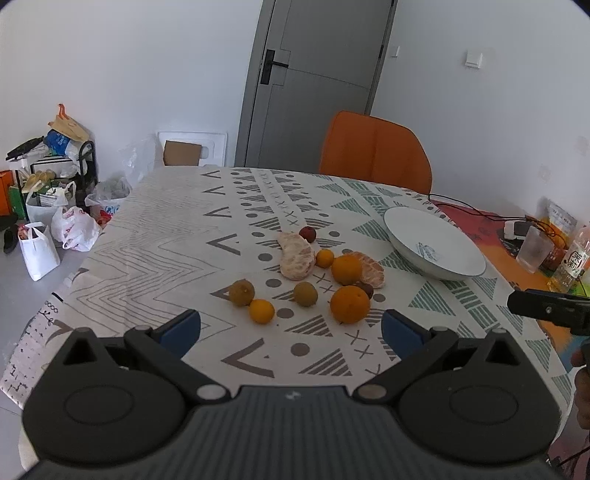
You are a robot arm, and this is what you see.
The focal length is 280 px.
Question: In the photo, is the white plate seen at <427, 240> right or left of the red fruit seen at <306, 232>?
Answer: right

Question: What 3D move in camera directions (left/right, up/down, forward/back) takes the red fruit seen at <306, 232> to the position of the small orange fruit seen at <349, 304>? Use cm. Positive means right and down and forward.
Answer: [+3.7, +7.6, -11.5]

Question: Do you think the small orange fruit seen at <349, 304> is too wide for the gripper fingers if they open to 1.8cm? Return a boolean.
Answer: true

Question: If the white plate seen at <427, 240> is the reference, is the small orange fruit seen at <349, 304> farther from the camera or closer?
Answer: closer

